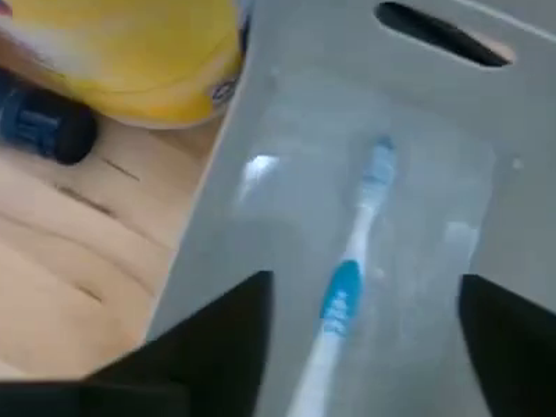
**distance from point 15,234 to point 249,211? [millimeters] Answer in a sentence.**
The Euclidean distance from point 15,234 to point 249,211 measures 109 mm.

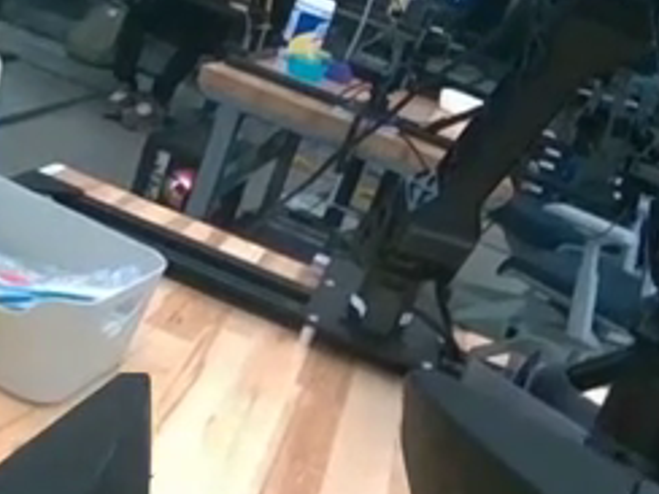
**distance from point 252,68 to point 590,298? [millimeters] Answer in a sentence.**
The Euclidean distance from point 252,68 to point 590,298 measures 1075 mm.

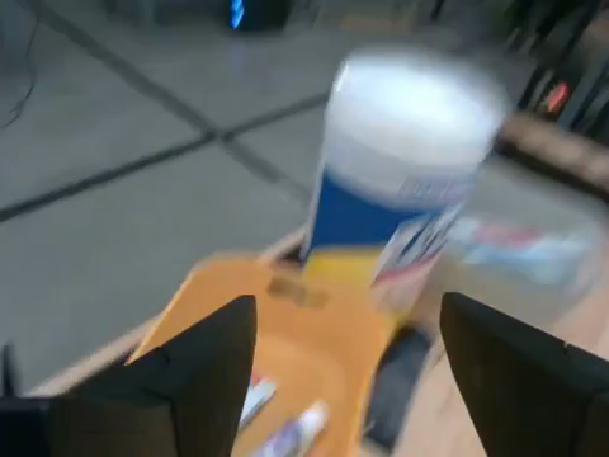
**distance from point 10,174 to point 249,88? [millimeters] Answer in a sentence.**
The Euclidean distance from point 10,174 to point 249,88 measures 1399 mm.

